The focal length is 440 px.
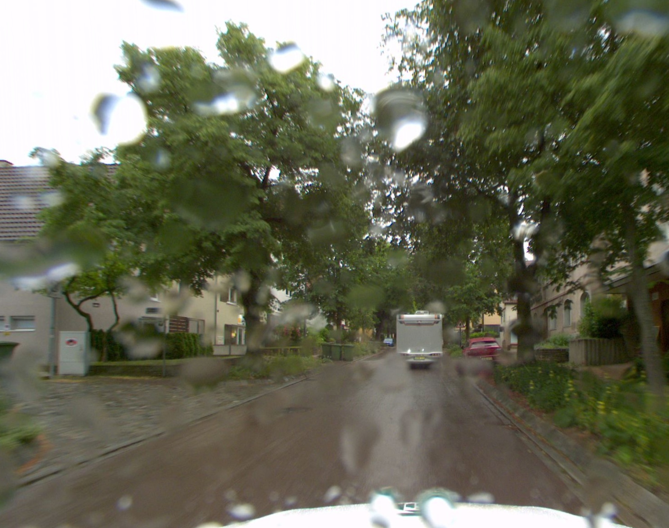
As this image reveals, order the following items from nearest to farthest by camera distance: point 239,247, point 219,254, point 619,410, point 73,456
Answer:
point 619,410 → point 73,456 → point 239,247 → point 219,254

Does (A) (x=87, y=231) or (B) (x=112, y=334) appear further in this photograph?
(B) (x=112, y=334)

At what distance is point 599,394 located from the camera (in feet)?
18.1

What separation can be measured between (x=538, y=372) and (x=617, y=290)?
1100cm

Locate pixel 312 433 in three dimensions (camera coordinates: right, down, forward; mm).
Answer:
(-322, 2706, 7026)

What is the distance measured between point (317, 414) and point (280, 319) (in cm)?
3583

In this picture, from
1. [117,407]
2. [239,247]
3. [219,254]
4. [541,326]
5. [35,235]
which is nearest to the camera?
[117,407]

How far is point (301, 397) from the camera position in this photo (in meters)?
11.6

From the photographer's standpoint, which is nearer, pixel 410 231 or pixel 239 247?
pixel 410 231

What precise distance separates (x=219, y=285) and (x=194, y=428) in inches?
1017

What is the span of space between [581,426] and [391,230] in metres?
5.93

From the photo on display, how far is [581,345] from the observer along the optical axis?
17.6 metres

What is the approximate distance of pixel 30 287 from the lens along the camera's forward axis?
17510mm

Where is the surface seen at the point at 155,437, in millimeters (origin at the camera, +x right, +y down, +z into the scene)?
(-2837, 2791, 7440)

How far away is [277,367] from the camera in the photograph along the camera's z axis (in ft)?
56.1

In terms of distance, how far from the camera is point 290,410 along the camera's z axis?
9.36 metres

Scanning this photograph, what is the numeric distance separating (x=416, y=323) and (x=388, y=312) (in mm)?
36476

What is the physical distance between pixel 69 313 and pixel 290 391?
1255cm

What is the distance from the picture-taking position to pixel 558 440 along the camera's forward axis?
5479 millimetres

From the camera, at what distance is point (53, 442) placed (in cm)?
700

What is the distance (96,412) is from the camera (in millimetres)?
9782

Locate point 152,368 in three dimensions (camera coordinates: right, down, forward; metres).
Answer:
(-6.20, 3.73, 16.51)

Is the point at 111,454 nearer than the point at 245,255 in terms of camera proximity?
Yes
